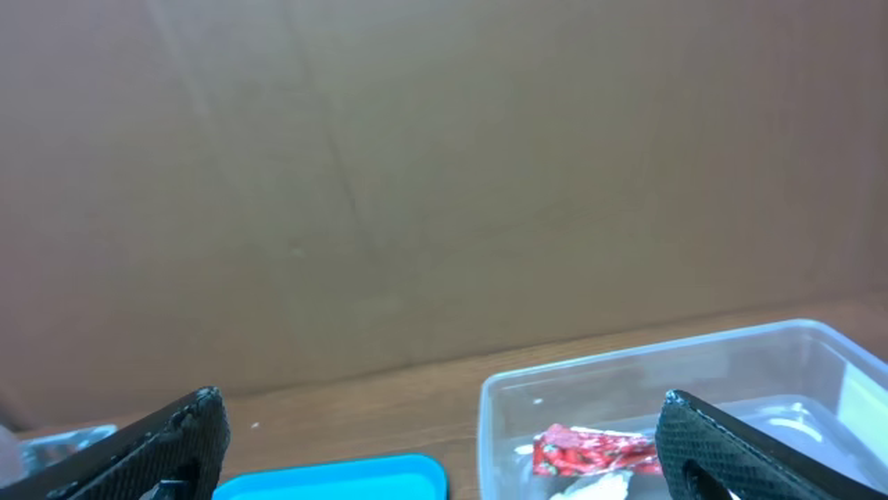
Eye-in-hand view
**Question:** Which way should I jog the tool to line it up with the red wrapper, left or right?
**Answer:** right

**Question:** How much approach distance remains between the fingertips and the red wrapper (centimetres)? Just the number.
**Answer:** 22.9

**Question:** Give the vertical distance between the gripper's pointing direction and the red wrapper in the hand-mounted camera view. I need it in centimetres. Just the number. Use signs: + is down.
**Answer:** 27.3

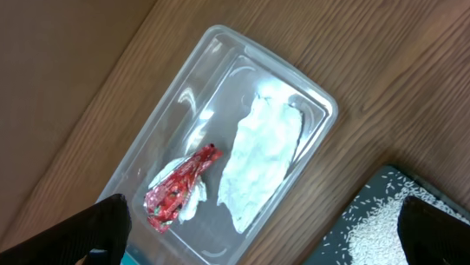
**Question:** Which way should I jog the tool to line it up with the red wrapper, left or right?
**Answer:** left

**Question:** How much approach distance remains between the fingertips and the red wrapper (centimetres)? Just the number.
**Answer:** 23.6

